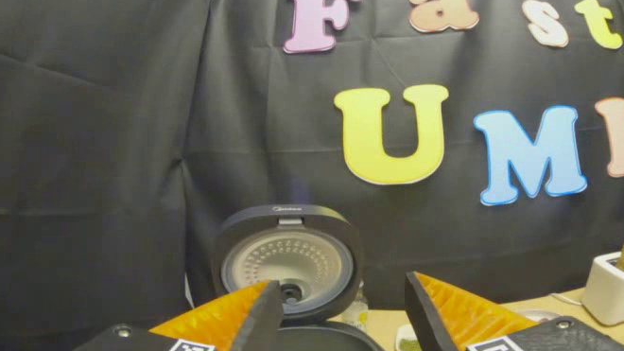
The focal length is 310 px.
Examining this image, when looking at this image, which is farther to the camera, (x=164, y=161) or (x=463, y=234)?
(x=164, y=161)

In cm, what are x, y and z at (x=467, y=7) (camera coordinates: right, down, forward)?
(54.1, -65.2, 79.5)

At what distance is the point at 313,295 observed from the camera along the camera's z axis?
51.1cm

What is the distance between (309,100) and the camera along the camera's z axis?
92.9 centimetres

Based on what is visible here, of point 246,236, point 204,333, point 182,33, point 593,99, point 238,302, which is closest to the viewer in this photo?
point 204,333

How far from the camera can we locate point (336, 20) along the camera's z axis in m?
0.930

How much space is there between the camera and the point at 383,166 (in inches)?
33.13

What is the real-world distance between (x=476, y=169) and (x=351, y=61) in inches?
21.77

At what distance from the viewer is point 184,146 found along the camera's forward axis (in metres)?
1.019

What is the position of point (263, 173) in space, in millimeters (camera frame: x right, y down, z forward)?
(-154, -4, 947)

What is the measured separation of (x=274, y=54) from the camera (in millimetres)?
985

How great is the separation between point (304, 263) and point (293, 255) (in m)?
0.028

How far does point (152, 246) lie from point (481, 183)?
3.293 feet

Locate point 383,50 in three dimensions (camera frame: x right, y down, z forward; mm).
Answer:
(227, -453, 873)

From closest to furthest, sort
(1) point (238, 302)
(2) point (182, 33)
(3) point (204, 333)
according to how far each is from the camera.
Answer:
1. (3) point (204, 333)
2. (1) point (238, 302)
3. (2) point (182, 33)

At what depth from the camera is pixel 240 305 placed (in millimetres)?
138

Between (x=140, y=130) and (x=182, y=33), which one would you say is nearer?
(x=140, y=130)

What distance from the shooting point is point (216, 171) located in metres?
0.969

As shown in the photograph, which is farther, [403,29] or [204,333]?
[403,29]

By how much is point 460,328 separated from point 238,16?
4.256 feet

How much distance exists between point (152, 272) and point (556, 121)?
4.437 feet

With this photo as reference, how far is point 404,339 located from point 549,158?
693 mm

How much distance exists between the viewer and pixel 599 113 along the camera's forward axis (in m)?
0.632
